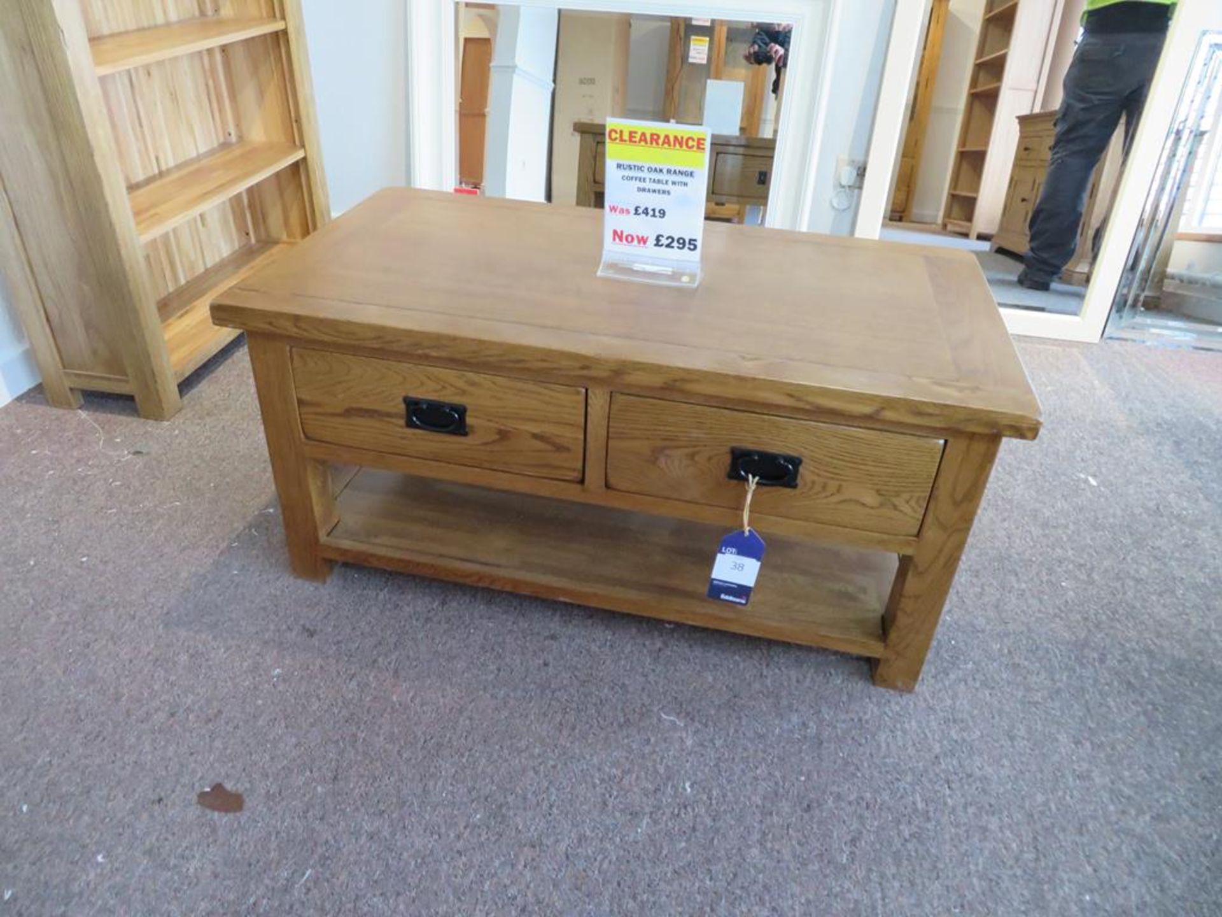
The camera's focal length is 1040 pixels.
Query: I'm curious how wide the blue auction lot tag is.
Result: 0.06 m
Query: I need to know which is larger in reality, the blue auction lot tag or the wooden drawer at (823,449).
Result: the wooden drawer
Query: What's the real length of the oak coffee table at (633,416), longest dimension?
Result: 1.13 m
Query: What's the actual width across the table leg at (932,559)?
Result: 0.07 m
Query: How much distance separates the camera from the lower shelf of table at (610,561)?
Result: 1.56 m
